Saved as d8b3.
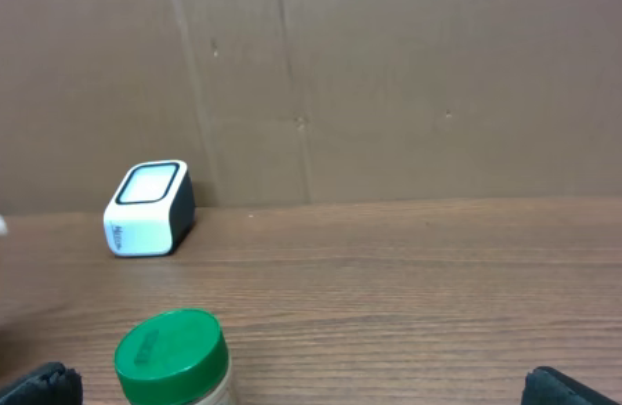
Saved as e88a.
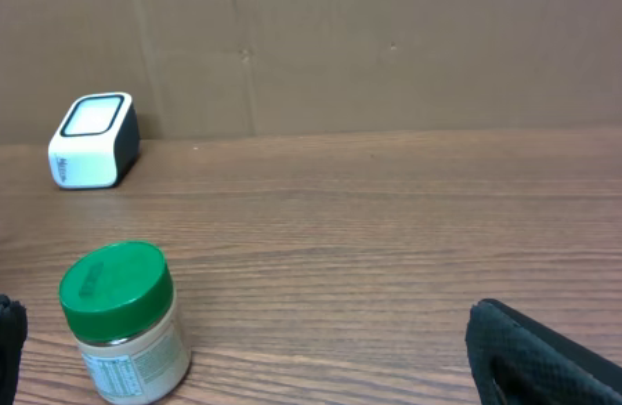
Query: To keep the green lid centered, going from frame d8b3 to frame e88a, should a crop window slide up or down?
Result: Up
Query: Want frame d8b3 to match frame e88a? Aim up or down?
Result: Down
